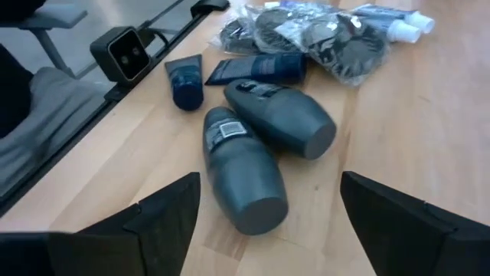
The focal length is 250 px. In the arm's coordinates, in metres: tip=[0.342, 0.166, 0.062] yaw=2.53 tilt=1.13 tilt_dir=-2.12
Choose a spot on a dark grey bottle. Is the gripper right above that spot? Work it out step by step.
Dark grey bottle: pixel (243, 173)
Spot straight below the gripper: (274, 225)
Gap right in the image ≈ -0.016 m
Gap up in the image ≈ 0.022 m
Image right, in the arm's axes = (cos(yaw), sin(yaw)) = (cos(2.53), sin(2.53)) = (-0.819, 0.574)
Image up, in the arm's axes = (-sin(yaw), cos(yaw)) = (-0.574, -0.819)
Move = gap right × image right + gap up × image up = -0.016 × (-0.819, 0.574) + 0.022 × (-0.574, -0.819) = (0.000, -0.027) m
New position = tip + move = (0.342, 0.166) + (0.000, -0.027) = (0.342, 0.139) m
Length of the move = √(0.000² + (-0.027)²) = 0.027 m
Lined up (within 0.02 m)? 0.027 ≥ 0.02, so no
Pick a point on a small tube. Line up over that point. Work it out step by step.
Small tube: pixel (184, 72)
Spot straight below the gripper: (274, 225)
Gap right in the image ≈ -0.075 m
Gap up in the image ≈ 0.151 m
Image right, in the arm's axes = (cos(yaw), sin(yaw)) = (cos(2.53), sin(2.53)) = (-0.819, 0.574)
Image up, in the arm's axes = (-sin(yaw), cos(yaw)) = (-0.574, -0.819)
Move = gap right × image right + gap up × image up = -0.075 × (-0.819, 0.574) + 0.151 × (-0.574, -0.819) = (-0.025, -0.167) m
New position = tip + move = (0.342, 0.166) + (-0.025, -0.167) = (0.317, -0.001) m
Length of the move = √((-0.025)² + (-0.167)²) = 0.169 m
Already lined up (within 0.02 m)? 0.169 ≥ 0.02, so no
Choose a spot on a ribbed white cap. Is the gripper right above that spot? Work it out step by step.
Ribbed white cap: pixel (421, 21)
Spot straight below the gripper: (274, 225)
Gap right in the image ≈ 0.175 m
Gap up in the image ≈ 0.213 m
Image right, in the arm's axes = (cos(yaw), sin(yaw)) = (cos(2.53), sin(2.53)) = (-0.819, 0.574)
Image up, in the arm's axes = (-sin(yaw), cos(yaw)) = (-0.574, -0.819)
Move = gap right × image right + gap up × image up = 0.175 × (-0.819, 0.574) + 0.213 × (-0.574, -0.819) = (-0.266, -0.074) m
New position = tip + move = (0.342, 0.166) + (-0.266, -0.074) = (0.076, 0.092) m
Length of the move = √((-0.266)² + (-0.074)²) = 0.276 m
Lined up (within 0.02 m)? 0.276 ≥ 0.02, so no
